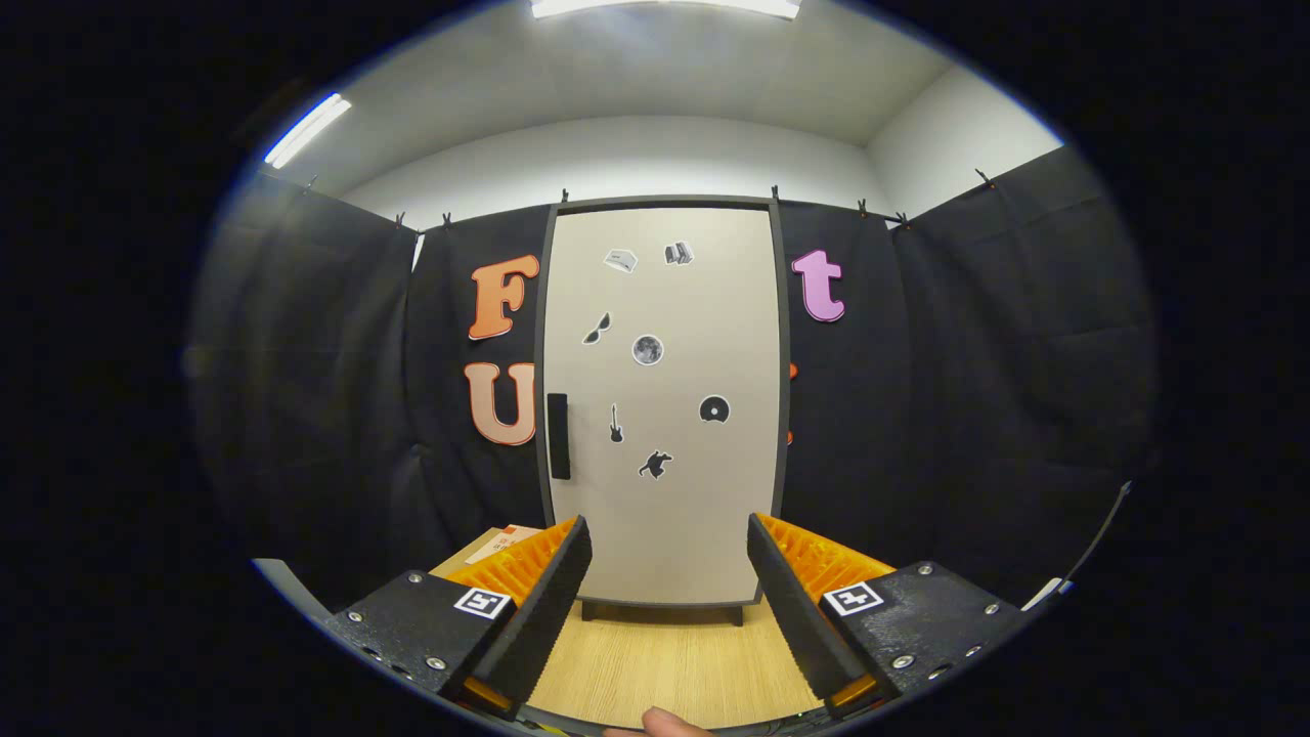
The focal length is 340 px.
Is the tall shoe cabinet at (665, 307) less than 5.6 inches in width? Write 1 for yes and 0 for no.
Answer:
0
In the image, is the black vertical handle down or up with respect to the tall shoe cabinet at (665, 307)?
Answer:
Down
